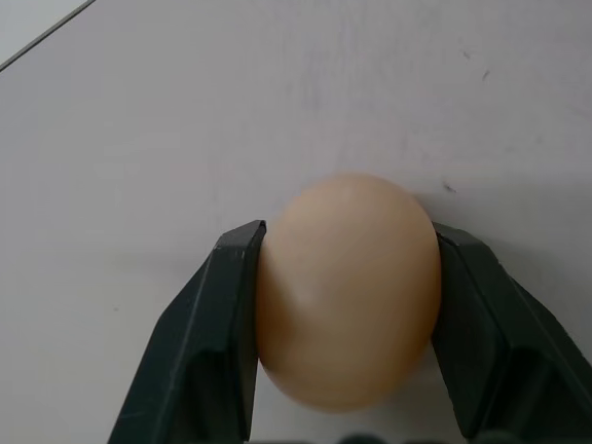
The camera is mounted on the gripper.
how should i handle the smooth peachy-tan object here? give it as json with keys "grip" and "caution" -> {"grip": "gentle, light pressure", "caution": "it may be fragile, so don't squeeze or drop it"}
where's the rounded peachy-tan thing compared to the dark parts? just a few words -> between the two dark gripper fingers
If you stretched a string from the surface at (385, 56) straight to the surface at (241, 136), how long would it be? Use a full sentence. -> A string stretched from the surface at (385, 56) to the surface at (241, 136) would measure 2.0 inches.
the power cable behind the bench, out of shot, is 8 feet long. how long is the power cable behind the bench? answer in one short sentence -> the power cable is 8 feet long.
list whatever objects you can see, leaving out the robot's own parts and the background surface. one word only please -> egg
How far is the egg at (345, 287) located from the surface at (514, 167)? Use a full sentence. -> In the real scene, the egg at (345, 287) and the surface at (514, 167) are separated by 2.1 inches, point to point.
